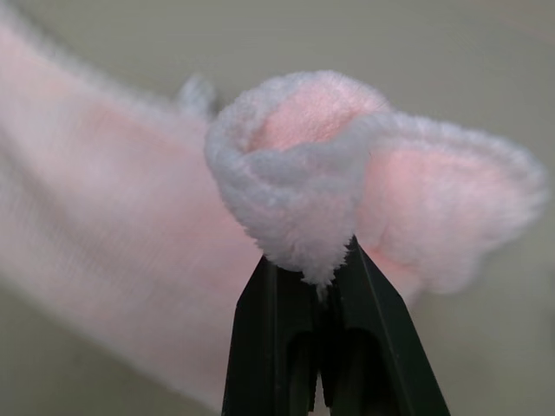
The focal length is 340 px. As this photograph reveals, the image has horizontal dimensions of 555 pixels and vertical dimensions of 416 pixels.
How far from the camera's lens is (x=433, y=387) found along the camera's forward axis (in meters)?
0.055

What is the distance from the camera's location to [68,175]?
0.139 m

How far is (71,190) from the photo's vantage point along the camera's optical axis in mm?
136

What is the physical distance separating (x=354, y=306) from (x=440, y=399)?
0.019 meters

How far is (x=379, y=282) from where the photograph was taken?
0.065 metres

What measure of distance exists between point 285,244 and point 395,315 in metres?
0.024

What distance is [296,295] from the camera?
6.2 centimetres

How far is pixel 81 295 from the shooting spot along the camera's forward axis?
11.9 cm

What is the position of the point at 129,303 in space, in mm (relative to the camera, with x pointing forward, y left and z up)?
(119, 50, -34)

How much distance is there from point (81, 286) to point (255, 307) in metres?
0.088

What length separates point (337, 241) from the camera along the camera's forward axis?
6.6cm

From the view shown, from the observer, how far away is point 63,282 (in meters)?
0.121

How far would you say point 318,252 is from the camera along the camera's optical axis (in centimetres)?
6.5

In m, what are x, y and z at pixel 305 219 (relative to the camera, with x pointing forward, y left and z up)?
(0.066, -0.006, -0.002)

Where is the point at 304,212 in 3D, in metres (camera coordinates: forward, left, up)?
(0.066, -0.006, -0.001)
